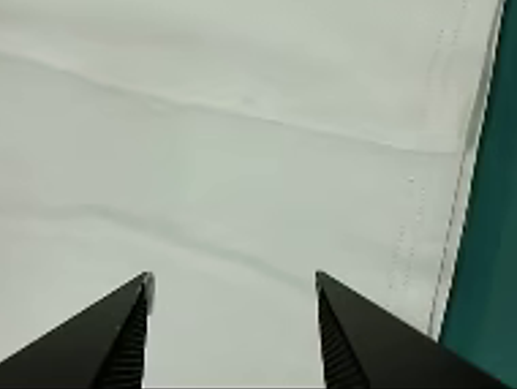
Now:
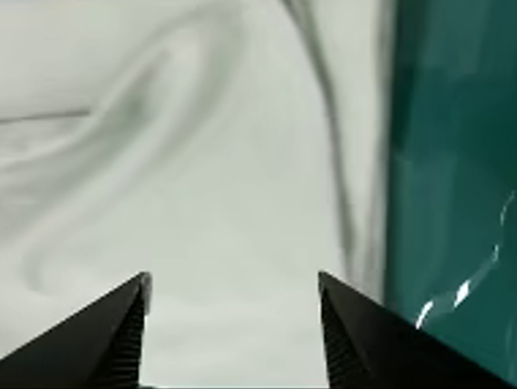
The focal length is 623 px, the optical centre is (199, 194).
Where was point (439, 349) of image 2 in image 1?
on the gripper
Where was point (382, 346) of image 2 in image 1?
on the gripper
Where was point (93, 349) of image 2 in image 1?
on the gripper
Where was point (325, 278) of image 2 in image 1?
on the gripper
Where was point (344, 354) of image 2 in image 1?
on the gripper
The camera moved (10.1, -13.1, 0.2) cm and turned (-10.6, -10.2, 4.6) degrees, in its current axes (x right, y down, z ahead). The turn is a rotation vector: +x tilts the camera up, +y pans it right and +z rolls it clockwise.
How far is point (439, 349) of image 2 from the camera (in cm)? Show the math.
In image 1: it moves with the camera, so can't triangulate
Depth by eye ≈ 11.8 cm
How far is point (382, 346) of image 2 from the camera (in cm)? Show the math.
In image 1: it moves with the camera, so can't triangulate
Depth by eye ≈ 11.9 cm
